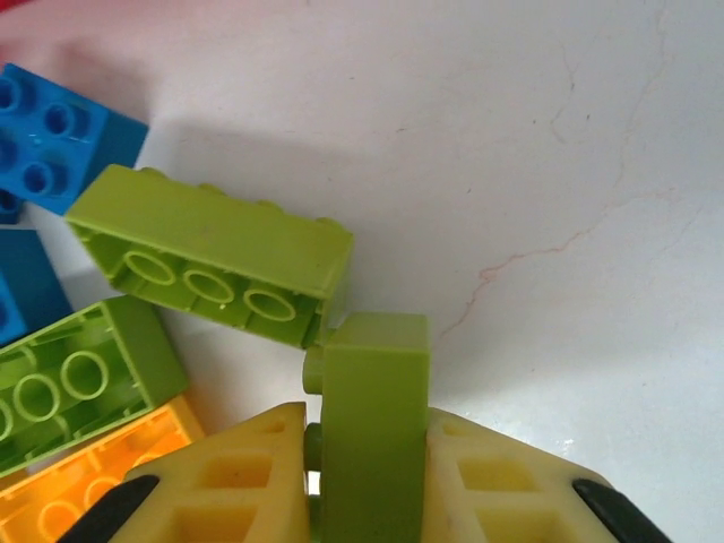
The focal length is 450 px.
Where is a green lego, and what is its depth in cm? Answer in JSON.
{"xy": [250, 266], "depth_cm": 9.8}
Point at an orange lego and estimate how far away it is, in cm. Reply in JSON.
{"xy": [41, 506], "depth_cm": 12.4}
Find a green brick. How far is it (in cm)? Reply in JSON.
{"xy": [96, 370], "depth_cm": 12.2}
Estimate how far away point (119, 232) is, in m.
0.102
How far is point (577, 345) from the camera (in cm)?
12.5
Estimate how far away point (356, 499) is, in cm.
7.8
